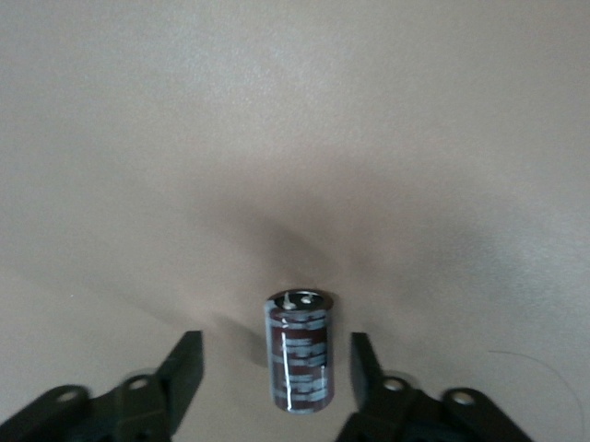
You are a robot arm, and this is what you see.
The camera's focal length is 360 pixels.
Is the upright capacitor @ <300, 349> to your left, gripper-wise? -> No
